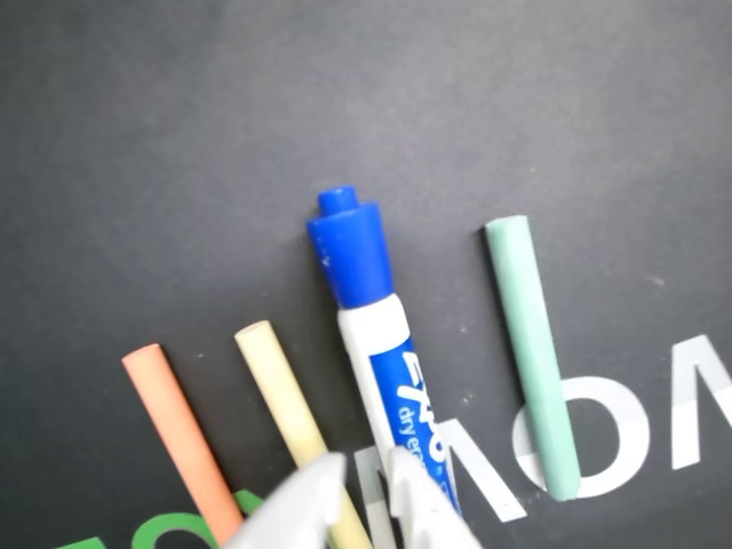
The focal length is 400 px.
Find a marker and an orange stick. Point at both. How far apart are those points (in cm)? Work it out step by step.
Marker: at (347, 235), depth ≈ 8.8 cm
Orange stick: at (145, 365), depth ≈ 11.0 cm
Offset across the image ≈ 6.5 cm
Depth offset = 11.0 - 8.8 = 2.2 cm
Straight-line distance = √(offset across the image² + depth offset²) = √(6.5² + 2.2²) = 6.9 cm
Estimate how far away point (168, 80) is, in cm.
9.9
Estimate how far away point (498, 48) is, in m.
0.093
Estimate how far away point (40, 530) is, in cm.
13.6
